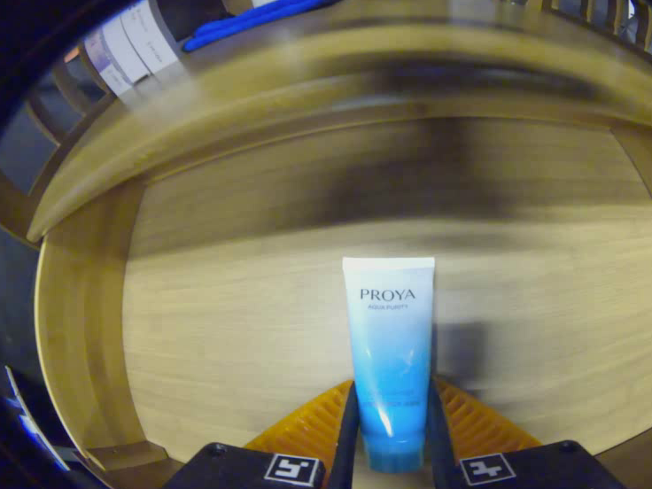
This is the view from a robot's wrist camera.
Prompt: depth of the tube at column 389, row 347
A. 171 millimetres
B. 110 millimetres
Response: B. 110 millimetres

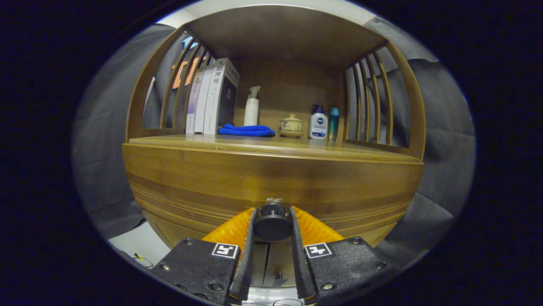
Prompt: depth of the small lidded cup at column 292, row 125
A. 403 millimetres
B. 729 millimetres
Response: A. 403 millimetres

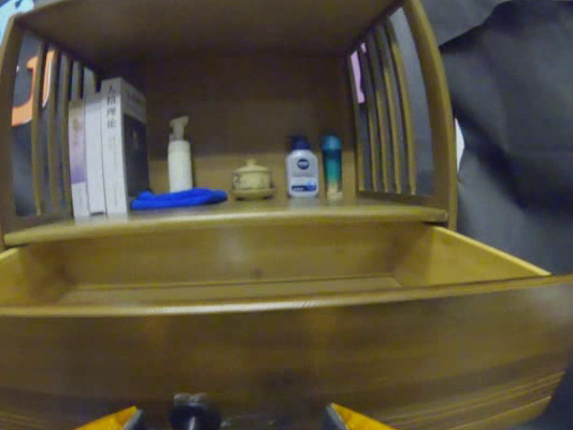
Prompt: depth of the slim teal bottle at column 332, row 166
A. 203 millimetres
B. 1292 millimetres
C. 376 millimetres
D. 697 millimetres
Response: D. 697 millimetres

